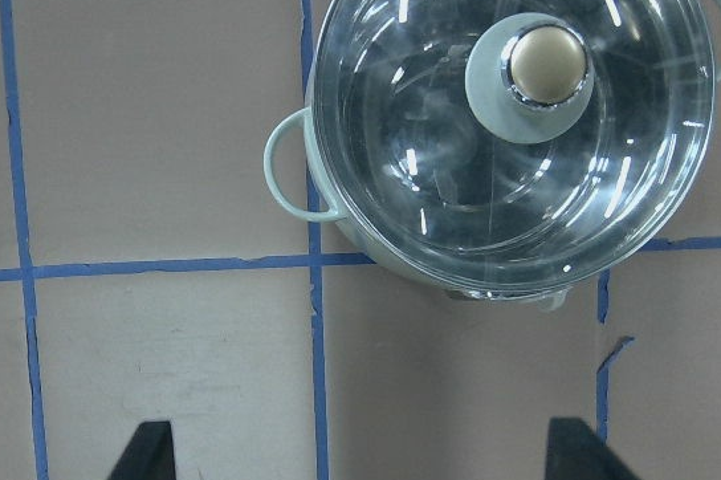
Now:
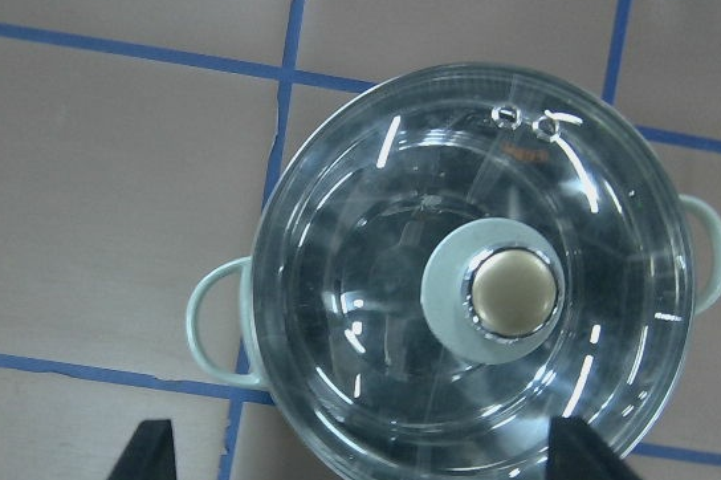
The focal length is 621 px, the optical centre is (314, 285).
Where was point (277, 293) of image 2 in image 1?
[338, 132]
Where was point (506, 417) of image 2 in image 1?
[566, 212]
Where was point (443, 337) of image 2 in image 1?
[492, 127]
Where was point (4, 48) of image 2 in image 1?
out of view
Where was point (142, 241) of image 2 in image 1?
[204, 139]
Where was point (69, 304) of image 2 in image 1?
[152, 207]
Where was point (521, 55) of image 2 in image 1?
out of view
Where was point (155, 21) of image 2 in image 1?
out of view
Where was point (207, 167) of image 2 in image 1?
[247, 59]
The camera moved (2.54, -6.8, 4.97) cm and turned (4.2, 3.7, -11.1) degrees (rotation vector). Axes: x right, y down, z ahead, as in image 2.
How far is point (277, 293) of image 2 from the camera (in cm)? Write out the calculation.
In image 1: (338, 132)
Lens distortion: small
Corrected for the turn = (338, 132) rotated by (-4.2, -3.7, 11.1) degrees = (322, 183)
Shift in y = 183 - 293 = -110 px
Pixels from centre = 183 - 285 = -102 px
Depth = (focal length × move down - pixels from centre × move ahead) / shift = (621 × (-6.8) - (-102) × 4.97) / (-110) = (-4222.8 - (-506.94)) / (-110) = -3715.86 / (-110) = 33.8 cm
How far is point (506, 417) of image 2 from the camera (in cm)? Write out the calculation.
In image 1: (566, 212)
Lens distortion: small
Corrected for the turn = (566, 212) rotated by (-4.2, -3.7, 11.1) degrees = (525, 303)
Shift in y = 303 - 417 = -114 px
Pixels from centre = 303 - 285 = 18 px
Depth = (focal length × move down - pixels from centre × move ahead) / shift = (621 × (-6.8) - 18 × 4.97) / (-114) = (-4222.8 - 89.46) / (-114) = -4312.26 / (-114) = 37.8 cm
